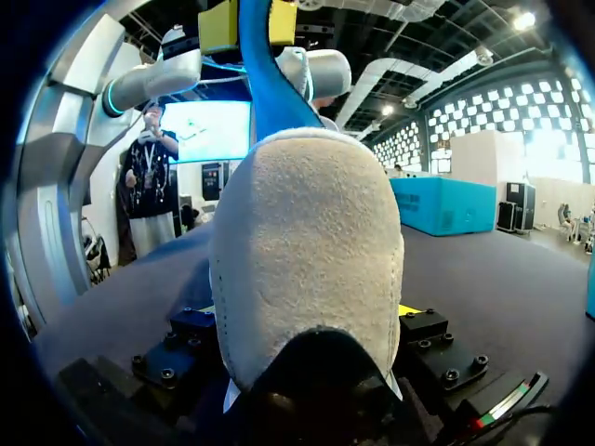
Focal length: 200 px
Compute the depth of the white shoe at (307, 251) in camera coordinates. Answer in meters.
0.063 meters
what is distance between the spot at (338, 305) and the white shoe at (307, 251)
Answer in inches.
0.8 inches
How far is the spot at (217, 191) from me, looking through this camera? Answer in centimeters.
432.1 centimeters
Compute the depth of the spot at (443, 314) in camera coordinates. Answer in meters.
0.140 meters
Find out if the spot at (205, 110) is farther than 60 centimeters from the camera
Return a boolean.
true
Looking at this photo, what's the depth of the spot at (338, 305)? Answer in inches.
2.4 inches
